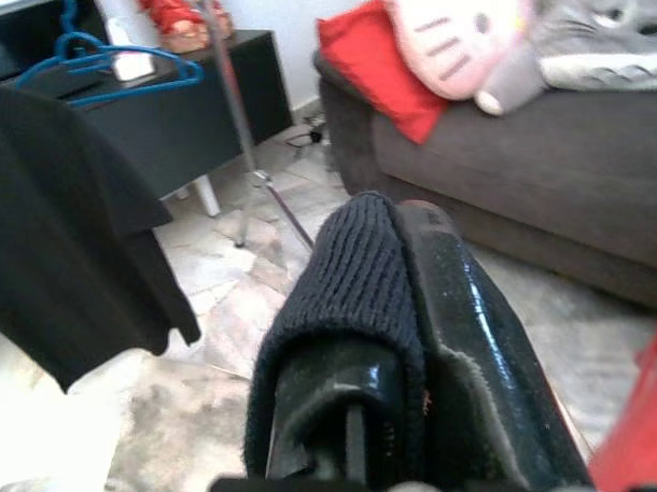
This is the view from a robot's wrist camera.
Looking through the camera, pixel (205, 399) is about one hundred centimetres away.
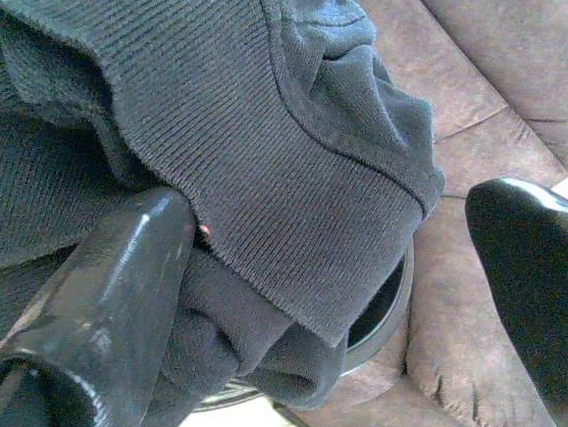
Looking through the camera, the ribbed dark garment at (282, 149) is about eleven centimetres away.
